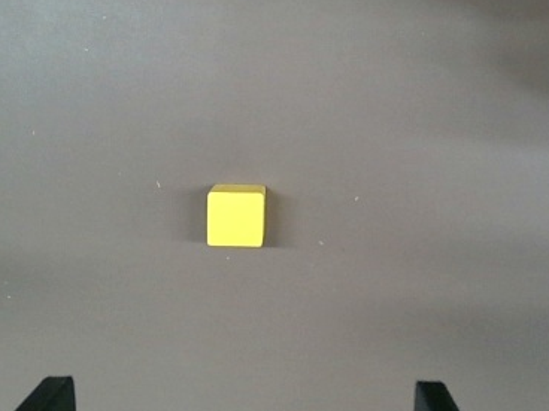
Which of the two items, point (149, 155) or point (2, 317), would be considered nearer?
point (149, 155)

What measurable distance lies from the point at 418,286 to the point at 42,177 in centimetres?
38.6

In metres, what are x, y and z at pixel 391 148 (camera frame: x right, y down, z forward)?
(0.112, -0.055, 0.549)

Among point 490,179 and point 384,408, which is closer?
point 490,179

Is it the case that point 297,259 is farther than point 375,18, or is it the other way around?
point 297,259

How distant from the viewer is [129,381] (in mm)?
606

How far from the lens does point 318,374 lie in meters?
0.595

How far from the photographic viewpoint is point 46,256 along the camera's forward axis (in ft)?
1.918

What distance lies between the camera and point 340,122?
0.546 meters

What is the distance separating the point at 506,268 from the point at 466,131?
14.3 cm

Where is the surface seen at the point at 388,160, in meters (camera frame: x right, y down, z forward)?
(0.110, -0.044, 0.551)

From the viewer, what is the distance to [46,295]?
1.943 ft

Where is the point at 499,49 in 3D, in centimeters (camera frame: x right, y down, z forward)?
(20.9, -14.5, 52.7)

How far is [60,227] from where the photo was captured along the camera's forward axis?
578 mm

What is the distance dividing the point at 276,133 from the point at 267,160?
2.7 centimetres

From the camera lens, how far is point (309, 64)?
21.17 inches

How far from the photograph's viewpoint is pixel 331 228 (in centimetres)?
56.6

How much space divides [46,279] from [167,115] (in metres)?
0.208

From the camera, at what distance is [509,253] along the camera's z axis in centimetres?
56.2

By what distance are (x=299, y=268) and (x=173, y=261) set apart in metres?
0.125

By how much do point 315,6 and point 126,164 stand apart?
23.5 centimetres
